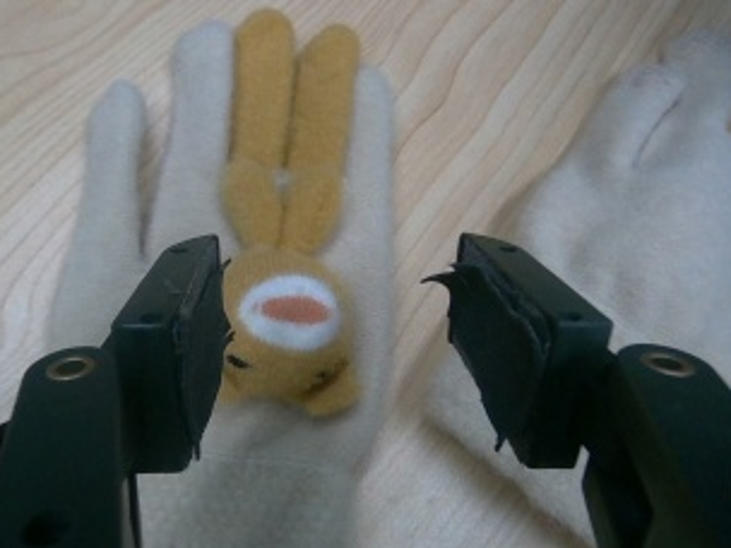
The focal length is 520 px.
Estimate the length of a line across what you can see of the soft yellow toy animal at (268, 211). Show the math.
Actual size ≈ 3.2 cm
Edge pixels: (226, 211), (337, 213)
Size in the image = √((337 - 226)² + (213 - 211)²) = 111 px
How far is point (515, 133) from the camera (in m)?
0.187
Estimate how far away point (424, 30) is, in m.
0.200
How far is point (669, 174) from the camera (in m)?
0.154
